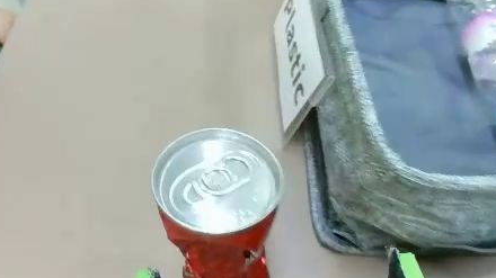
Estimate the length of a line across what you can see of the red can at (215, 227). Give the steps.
Real span: about 4.1 cm
Endpoints: (162, 220), (267, 234)
Span in pixels = sqrt((267 - 162)^2 + (234 - 220)^2) = 106 px
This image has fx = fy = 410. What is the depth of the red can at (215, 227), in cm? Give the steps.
Distance = focal length * real span / span in pixels = 410 * 4.1 / 106 = 15.9 cm
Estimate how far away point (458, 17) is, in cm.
32.8
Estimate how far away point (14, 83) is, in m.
0.374
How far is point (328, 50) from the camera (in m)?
0.231
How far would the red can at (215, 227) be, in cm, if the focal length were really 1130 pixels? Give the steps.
Distance = focal length * real span / span in pixels = 1130 * 4.1 / 106 = 43.7 cm
